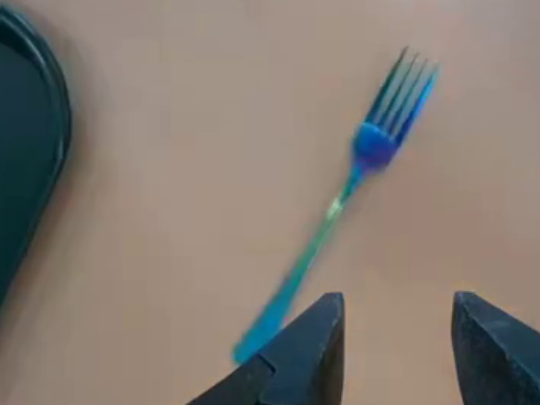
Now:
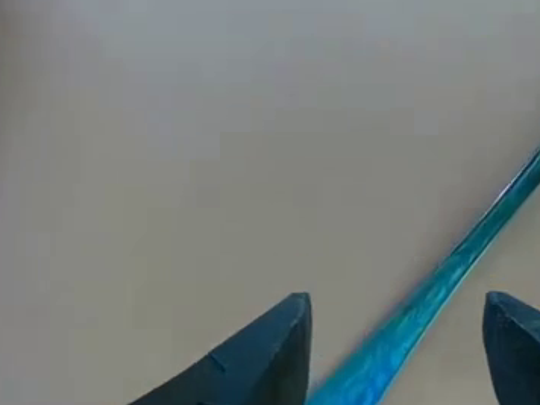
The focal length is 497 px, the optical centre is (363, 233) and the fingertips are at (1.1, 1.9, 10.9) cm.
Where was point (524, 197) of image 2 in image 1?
[319, 243]
